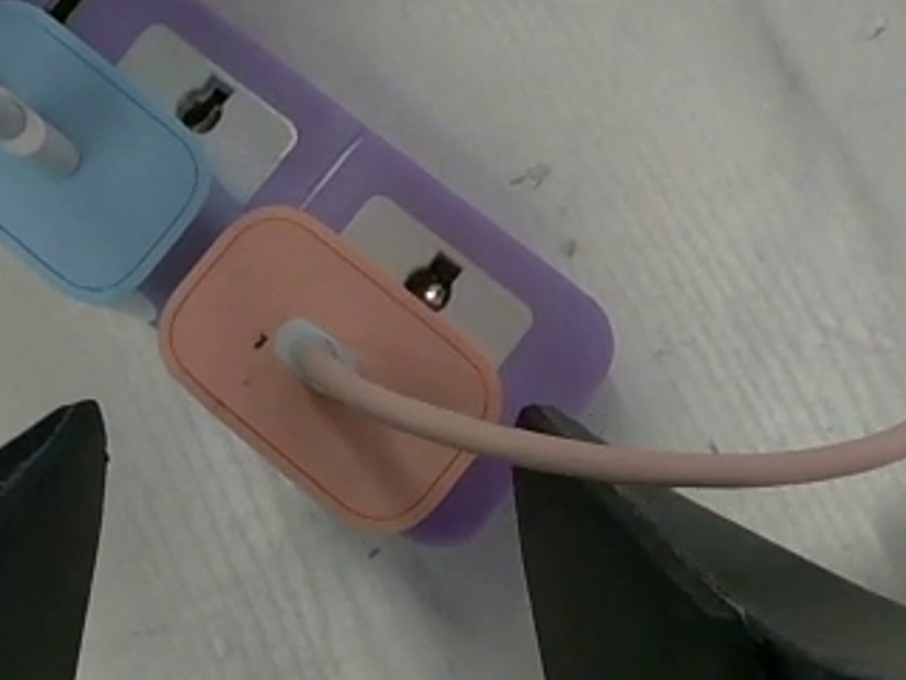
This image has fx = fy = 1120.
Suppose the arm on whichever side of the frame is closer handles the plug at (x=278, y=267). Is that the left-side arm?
yes
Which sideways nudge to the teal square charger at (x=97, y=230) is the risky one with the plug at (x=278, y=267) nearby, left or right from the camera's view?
right
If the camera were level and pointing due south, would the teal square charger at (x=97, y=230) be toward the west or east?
east
